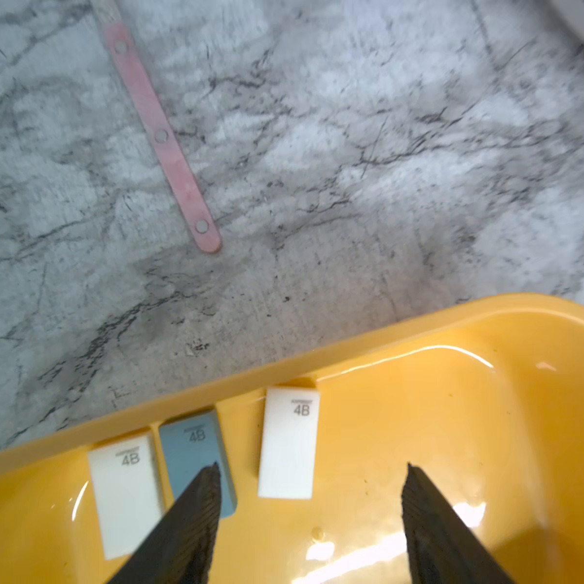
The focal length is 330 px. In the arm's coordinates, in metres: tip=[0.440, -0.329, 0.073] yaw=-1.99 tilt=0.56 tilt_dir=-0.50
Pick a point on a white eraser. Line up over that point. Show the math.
White eraser: pixel (289, 443)
Spot straight below the gripper: (299, 430)
Error right in the picture: about -0.006 m
Error up in the picture: about -0.005 m
Picture right, in the arm's axes = (cos(yaw), sin(yaw)) = (cos(-1.99), sin(-1.99)) = (-0.407, -0.913)
Picture up, in the arm's axes = (-sin(yaw), cos(yaw)) = (0.913, -0.407)
Move = error right * picture right + error up * picture up = -0.006 * (-0.407, -0.913) + (-0.005) * (0.913, -0.407) = (-0.002, 0.008) m
Goal = tip + move = (0.440, -0.329) + (-0.002, 0.008) = (0.438, -0.321) m
Distance to move = sqrt((-0.002)^2 + 0.008^2) = 0.008 m
Lined up before the move (within 0.02 m)? 0.008 < 0.02, so yes
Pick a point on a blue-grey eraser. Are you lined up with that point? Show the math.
Blue-grey eraser: pixel (194, 449)
Spot straight below the gripper: (299, 430)
Error right in the picture: about -0.046 m
Error up in the picture: about -0.006 m
Picture right, in the arm's axes = (cos(yaw), sin(yaw)) = (cos(-1.99), sin(-1.99)) = (-0.407, -0.913)
Picture up, in the arm's axes = (-sin(yaw), cos(yaw)) = (0.913, -0.407)
Move = error right * picture right + error up * picture up = -0.046 * (-0.407, -0.913) + (-0.006) * (0.913, -0.407) = (0.013, 0.044) m
Goal = tip + move = (0.440, -0.329) + (0.013, 0.044) = (0.453, -0.285) m
Distance to move = sqrt(0.013^2 + 0.044^2) = 0.046 m
Lined up (within 0.02 m)? 0.046 >= 0.02, so no
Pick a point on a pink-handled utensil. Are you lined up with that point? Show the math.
Pink-handled utensil: pixel (158, 131)
Spot straight below the gripper: (299, 430)
Error right in the picture: about -0.066 m
Error up in the picture: about 0.129 m
Picture right, in the arm's axes = (cos(yaw), sin(yaw)) = (cos(-1.99), sin(-1.99)) = (-0.407, -0.913)
Picture up, in the arm's axes = (-sin(yaw), cos(yaw)) = (0.913, -0.407)
Move = error right * picture right + error up * picture up = -0.066 * (-0.407, -0.913) + 0.129 * (0.913, -0.407) = (0.145, 0.008) m
Goal = tip + move = (0.440, -0.329) + (0.145, 0.008) = (0.585, -0.321) m
Distance to move = sqrt(0.145^2 + 0.008^2) = 0.145 m
Lined up (within 0.02 m)? 0.145 >= 0.02, so no
